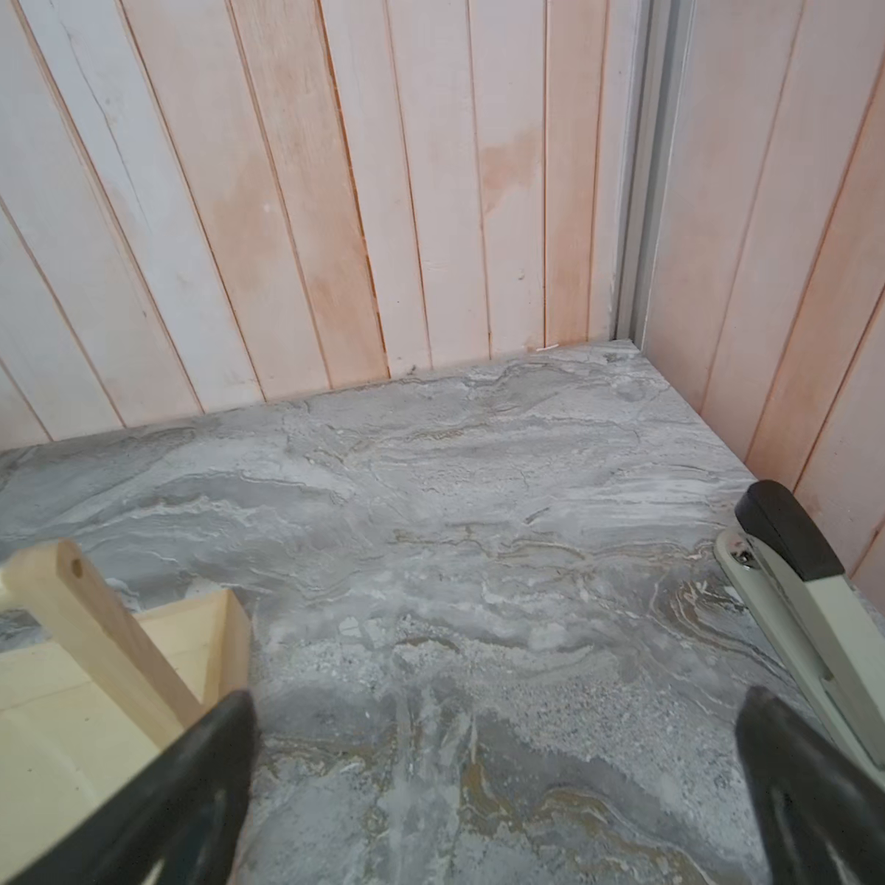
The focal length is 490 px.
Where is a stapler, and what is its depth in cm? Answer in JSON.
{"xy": [778, 560], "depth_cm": 29.1}
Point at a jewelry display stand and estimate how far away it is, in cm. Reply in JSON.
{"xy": [55, 717], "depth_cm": 28.5}
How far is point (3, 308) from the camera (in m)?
0.441
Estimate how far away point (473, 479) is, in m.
0.419
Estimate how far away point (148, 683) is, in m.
0.209
